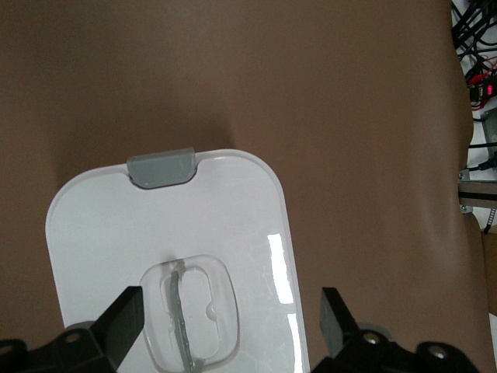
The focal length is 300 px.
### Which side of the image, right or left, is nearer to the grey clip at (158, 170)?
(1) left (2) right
(1) left

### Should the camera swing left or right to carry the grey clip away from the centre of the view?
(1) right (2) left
(1) right

